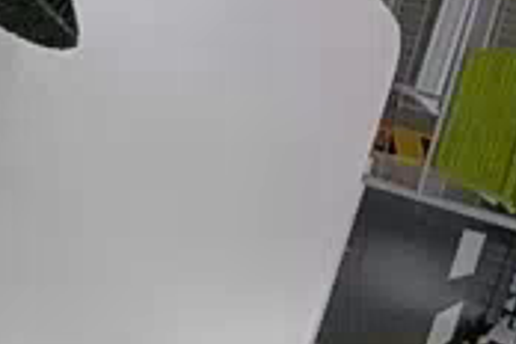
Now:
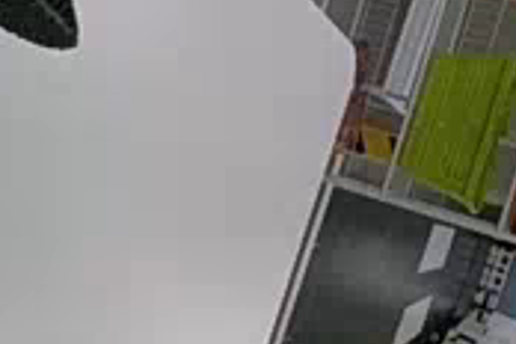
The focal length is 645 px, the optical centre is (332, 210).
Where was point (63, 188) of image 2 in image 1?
[95, 157]
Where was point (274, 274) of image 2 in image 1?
[315, 267]
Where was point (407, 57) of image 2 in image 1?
[439, 56]
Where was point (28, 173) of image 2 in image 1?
[56, 137]
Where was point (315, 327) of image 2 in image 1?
[346, 334]
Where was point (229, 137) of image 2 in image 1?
[271, 114]
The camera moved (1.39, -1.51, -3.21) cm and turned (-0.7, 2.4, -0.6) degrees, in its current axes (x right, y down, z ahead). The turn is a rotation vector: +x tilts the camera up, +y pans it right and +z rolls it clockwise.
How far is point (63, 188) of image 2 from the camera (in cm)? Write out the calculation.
In image 1: (95, 157)
Lens distortion: small
With the camera's turn undone = (95, 157) rotated by (0.7, -2.4, 0.6) degrees = (64, 145)
Shift in y = 145 - 188 = -43 px
Pixels from centre = 145 - 210 = -65 px
Depth = (focal length * move down - pixels from centre * move ahead) / shift = (645 * (-1.51) - (-65) * (-3.21)) / (-43) = (-973.95 - 208.65) / (-43) = -1182.6 / (-43) = 27.5 cm
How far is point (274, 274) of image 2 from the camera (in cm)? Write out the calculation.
In image 1: (315, 267)
Lens distortion: small
With the camera's turn undone = (315, 267) rotated by (0.7, -2.4, 0.6) degrees = (287, 259)
Shift in y = 259 - 274 = -15 px
Pixels from centre = 259 - 210 = 49 px
Depth = (focal length * move down - pixels from centre * move ahead) / shift = (645 * (-1.51) - 49 * (-3.21)) / (-15) = (-973.95 - (-157.29)) / (-15) = -816.66 / (-15) = 54.4 cm
